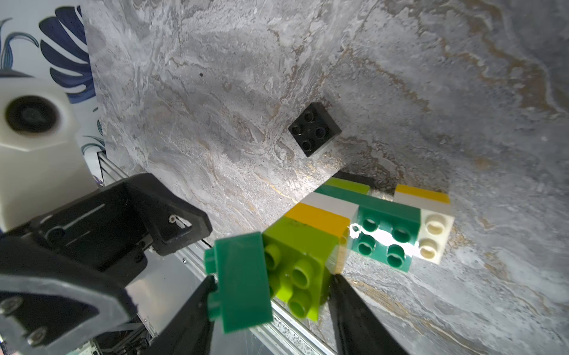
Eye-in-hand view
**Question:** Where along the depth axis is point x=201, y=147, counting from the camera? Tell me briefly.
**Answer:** 291 millimetres, roughly.

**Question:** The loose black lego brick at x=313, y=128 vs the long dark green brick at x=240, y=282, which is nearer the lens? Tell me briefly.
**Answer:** The long dark green brick, I think.

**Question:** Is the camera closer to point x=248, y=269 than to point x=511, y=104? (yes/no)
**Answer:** Yes.

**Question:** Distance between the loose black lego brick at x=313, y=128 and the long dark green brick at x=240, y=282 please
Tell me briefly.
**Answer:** roughly 127 millimetres

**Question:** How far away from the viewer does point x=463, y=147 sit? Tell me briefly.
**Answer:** I'd say 132 millimetres.

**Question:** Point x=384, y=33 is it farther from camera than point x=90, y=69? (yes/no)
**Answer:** No.

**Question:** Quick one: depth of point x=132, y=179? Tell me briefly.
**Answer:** Roughly 161 millimetres.

